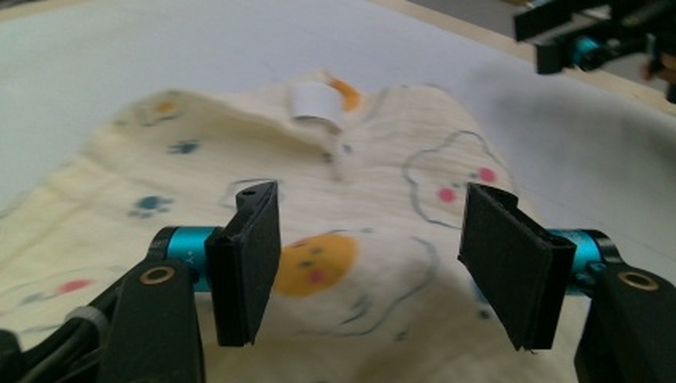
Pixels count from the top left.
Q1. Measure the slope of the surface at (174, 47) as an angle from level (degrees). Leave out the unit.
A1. 0

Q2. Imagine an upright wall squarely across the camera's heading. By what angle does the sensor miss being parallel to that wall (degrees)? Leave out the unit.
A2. 47

